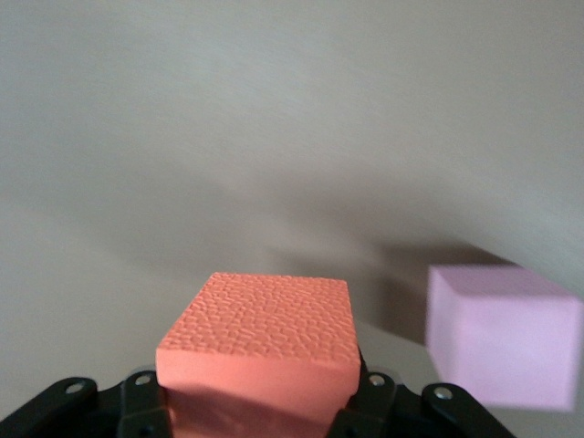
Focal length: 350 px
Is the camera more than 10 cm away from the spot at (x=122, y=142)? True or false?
true
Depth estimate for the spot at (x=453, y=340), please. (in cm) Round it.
20
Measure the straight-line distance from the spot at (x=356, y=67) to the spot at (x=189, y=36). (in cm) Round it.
11
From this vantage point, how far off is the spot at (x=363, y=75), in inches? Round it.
9
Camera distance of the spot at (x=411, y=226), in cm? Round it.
24
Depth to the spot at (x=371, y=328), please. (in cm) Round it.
26
